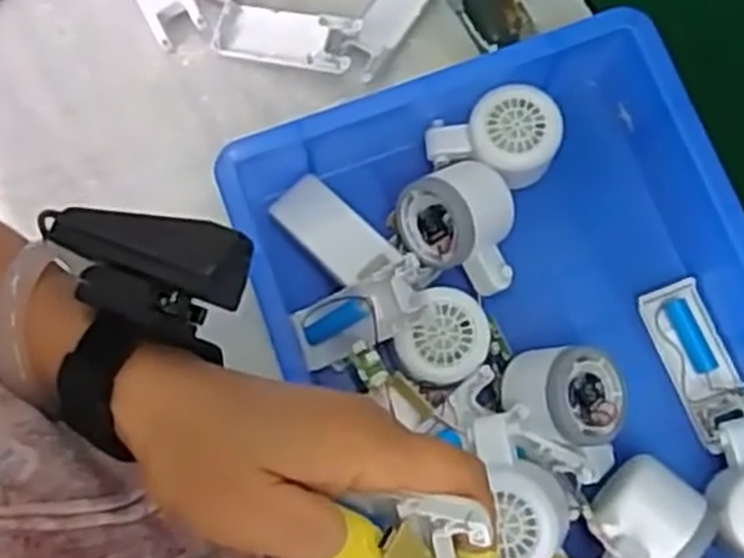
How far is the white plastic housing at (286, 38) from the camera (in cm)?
63.9
